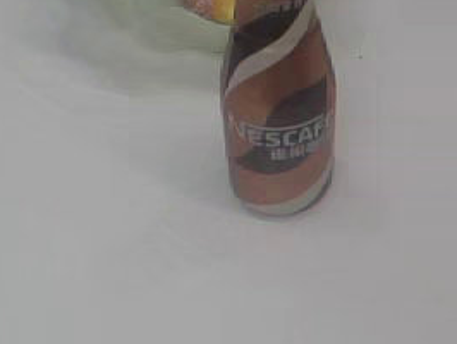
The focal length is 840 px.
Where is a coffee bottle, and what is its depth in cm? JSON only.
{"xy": [279, 74], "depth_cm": 38.5}
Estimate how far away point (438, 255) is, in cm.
43.4
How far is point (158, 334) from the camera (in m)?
0.413
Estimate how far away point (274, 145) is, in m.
0.411
